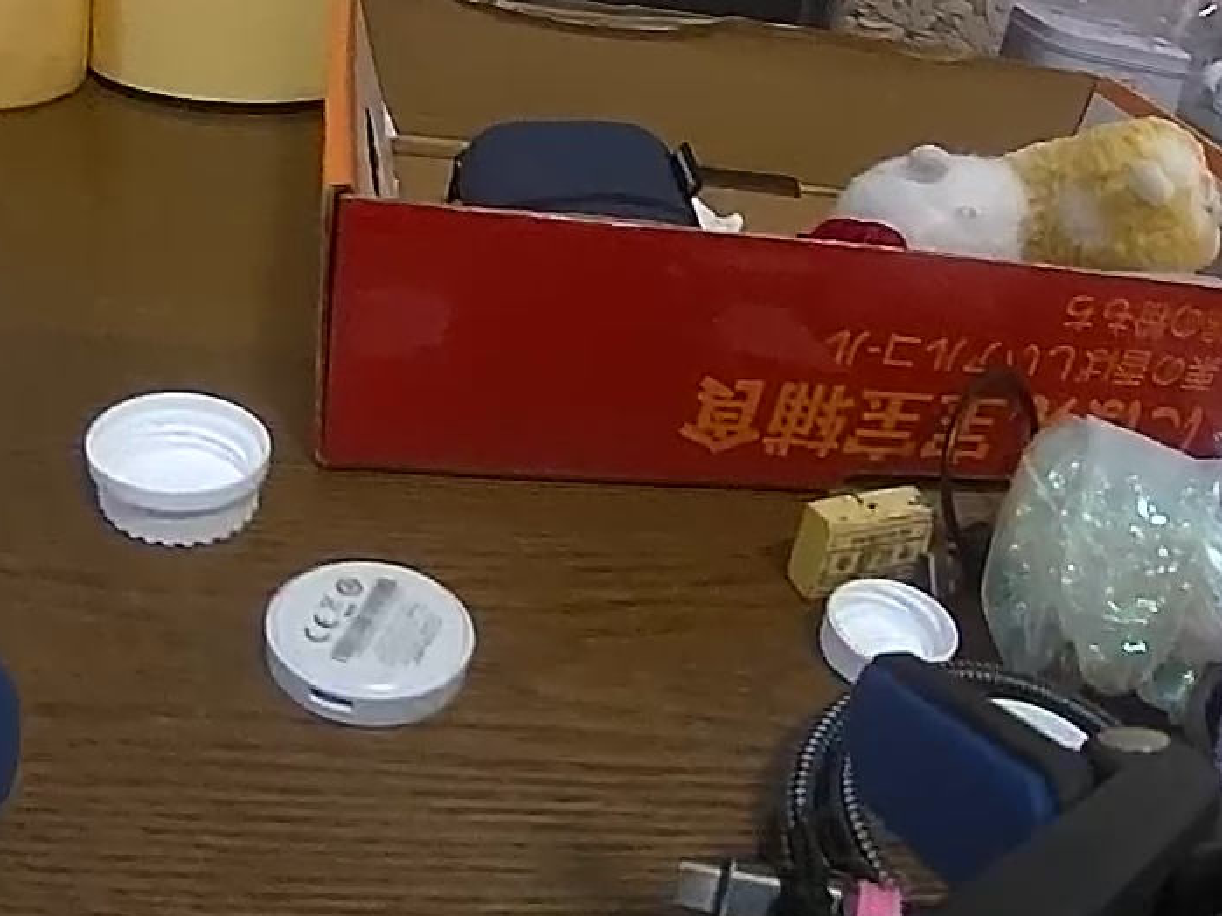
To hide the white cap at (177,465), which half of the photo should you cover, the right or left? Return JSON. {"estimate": "left"}
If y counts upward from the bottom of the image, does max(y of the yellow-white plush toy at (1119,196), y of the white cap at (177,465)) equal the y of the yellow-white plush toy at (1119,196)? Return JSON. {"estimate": "yes"}
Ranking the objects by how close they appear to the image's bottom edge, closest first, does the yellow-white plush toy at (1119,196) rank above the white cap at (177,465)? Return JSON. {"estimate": "no"}
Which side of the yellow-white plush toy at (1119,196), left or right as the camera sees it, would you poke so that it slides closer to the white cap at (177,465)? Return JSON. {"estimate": "right"}
